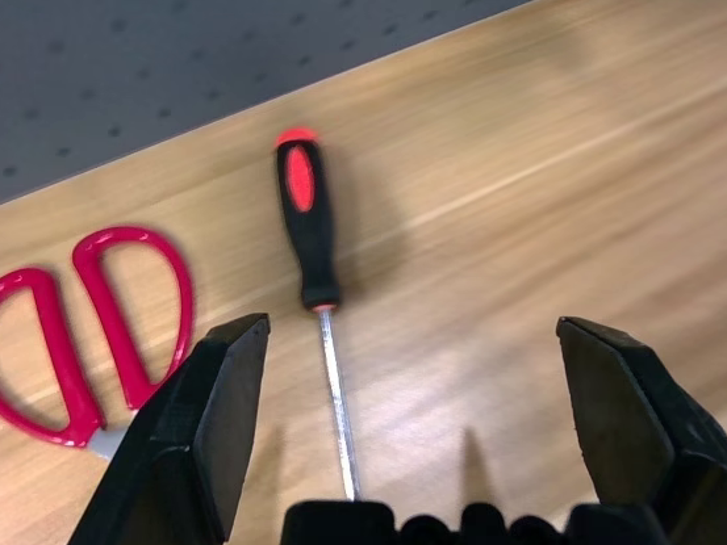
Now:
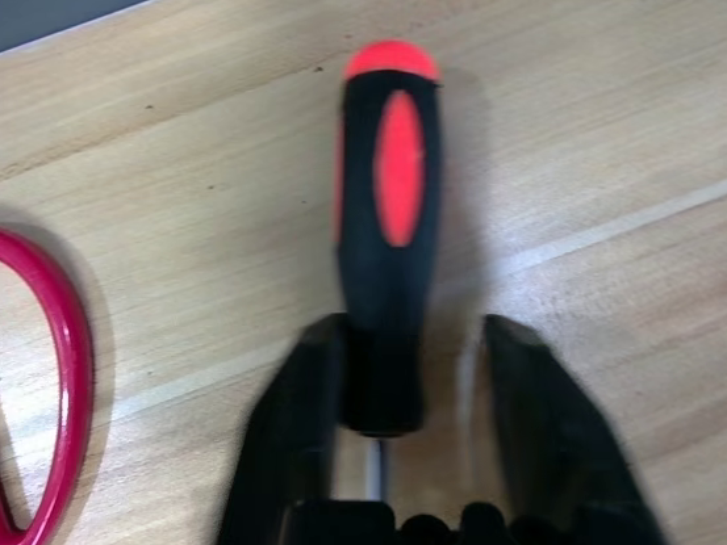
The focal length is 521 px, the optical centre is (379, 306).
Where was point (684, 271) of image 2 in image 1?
[497, 214]
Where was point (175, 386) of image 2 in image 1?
[241, 300]
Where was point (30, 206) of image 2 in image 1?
[154, 221]
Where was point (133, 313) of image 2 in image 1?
[214, 266]
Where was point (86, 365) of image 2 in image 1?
[191, 293]
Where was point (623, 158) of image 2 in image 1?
[459, 168]
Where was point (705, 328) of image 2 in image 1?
[512, 238]
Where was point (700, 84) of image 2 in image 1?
[490, 134]
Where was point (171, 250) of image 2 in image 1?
[233, 234]
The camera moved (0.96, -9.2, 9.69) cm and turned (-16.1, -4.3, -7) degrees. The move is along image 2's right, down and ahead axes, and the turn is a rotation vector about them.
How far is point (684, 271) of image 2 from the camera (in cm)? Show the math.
Same point in image 1: (497, 214)
Lens distortion: small
Without the rotation = (497, 214) rotated by (16.1, 4.3, 7) degrees = (574, 67)
Parallax in y = 67 − 271 = -204 px
Pixels from centre = 67 − 306 = -239 px
Depth = (focal length × move down − pixels from centre × move ahead) / parallax = (521 × (-9.2) − (-239) × 9.69) / (-204) = (-4793.2 − (-2315.91)) / (-204) = -2477.29 / (-204) = 12.1 cm
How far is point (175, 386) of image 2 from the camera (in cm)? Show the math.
Same point in image 1: (241, 300)
Lens distortion: small
Without the rotation = (241, 300) rotated by (16.1, 4.3, 7) degrees = (288, 136)
Parallax in y = 136 − 386 = -250 px
Pixels from centre = 136 − 306 = -170 px
Depth = (focal length × move down − pixels from centre × move ahead) / parallax = (521 × (-9.2) − (-170) × 9.69) / (-250) = (-4793.2 − (-1647.3)) / (-250) = -3145.9 / (-250) = 12.6 cm
